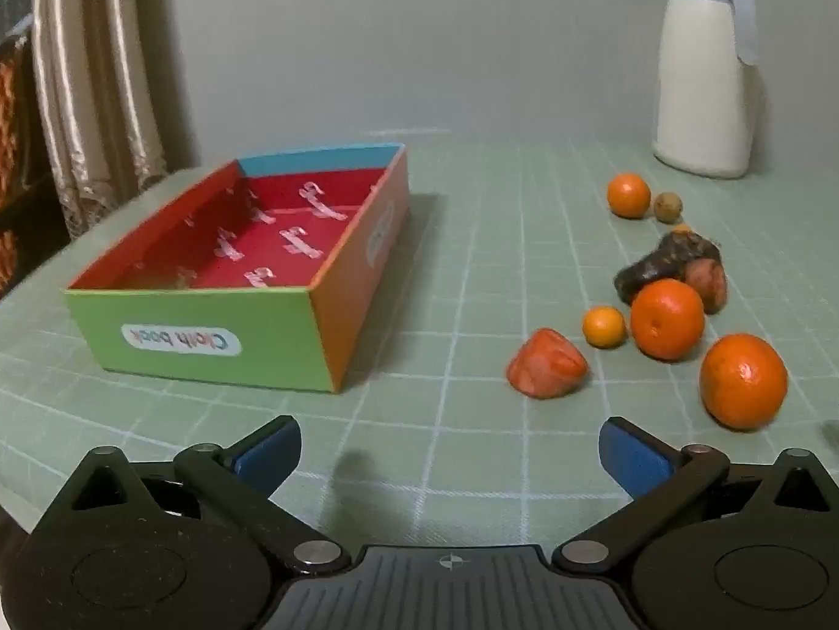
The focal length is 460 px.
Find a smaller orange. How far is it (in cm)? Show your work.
Position in the image: (602, 325)
Edge pixels: (604, 305), (604, 348)
Size in the image = 348 - 305 = 43 px
Actual size: about 2.2 cm
Distance from the camera = focal length * actual size / size in the image = 460 * 2.2 / 43 = 23.5 cm
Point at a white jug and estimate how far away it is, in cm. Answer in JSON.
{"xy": [708, 52], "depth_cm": 38.8}
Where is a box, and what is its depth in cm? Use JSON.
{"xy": [209, 308], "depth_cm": 18.4}
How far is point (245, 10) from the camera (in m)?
0.547
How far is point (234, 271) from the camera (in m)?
0.322
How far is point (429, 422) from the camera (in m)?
0.198
